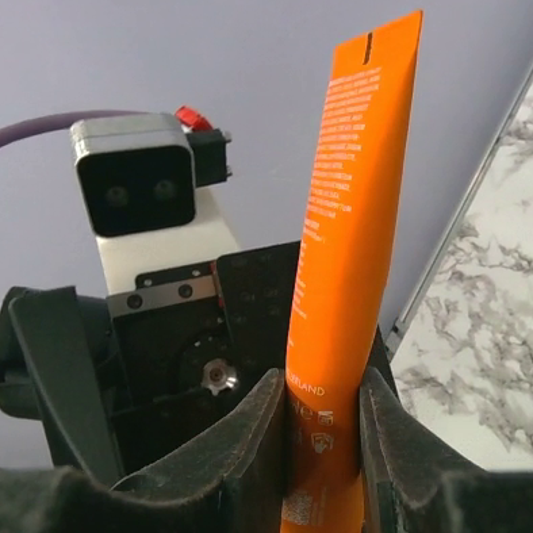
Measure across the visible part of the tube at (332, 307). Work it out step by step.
Real span ~ 2.0 cm
Edge pixels: (293, 303), (378, 313)
Span in the image = sqrt((378 - 293)**2 + (313 - 303)**2) = 86 px
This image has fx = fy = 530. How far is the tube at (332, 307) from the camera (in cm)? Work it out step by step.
Depth = focal length * real span / span in the image = 530 * 2.0 / 86 = 12.3 cm
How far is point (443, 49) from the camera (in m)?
0.607
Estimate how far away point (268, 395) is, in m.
0.119
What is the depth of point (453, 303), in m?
0.595
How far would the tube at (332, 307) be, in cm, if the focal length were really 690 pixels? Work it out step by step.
Depth = focal length * real span / span in the image = 690 * 2.0 / 86 = 16.0 cm
